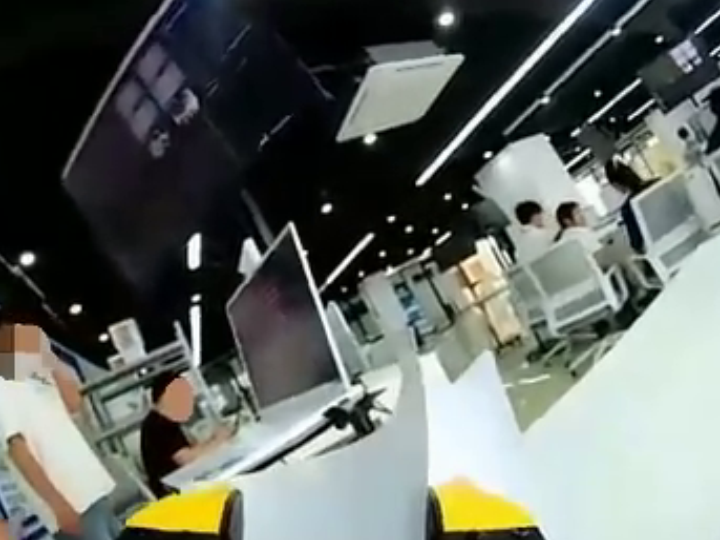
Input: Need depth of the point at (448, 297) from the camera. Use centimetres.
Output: Roughly 507.9 centimetres from the viewpoint.
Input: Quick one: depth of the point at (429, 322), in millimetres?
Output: The point at (429, 322) sits about 5099 millimetres away.
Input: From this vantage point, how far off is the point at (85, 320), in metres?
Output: That's 4.732 metres.
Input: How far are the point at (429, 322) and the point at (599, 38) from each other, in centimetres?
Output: About 409.6 centimetres.
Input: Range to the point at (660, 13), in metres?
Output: That's 3.977 metres.
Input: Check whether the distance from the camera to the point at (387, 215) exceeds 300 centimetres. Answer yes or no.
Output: Yes.
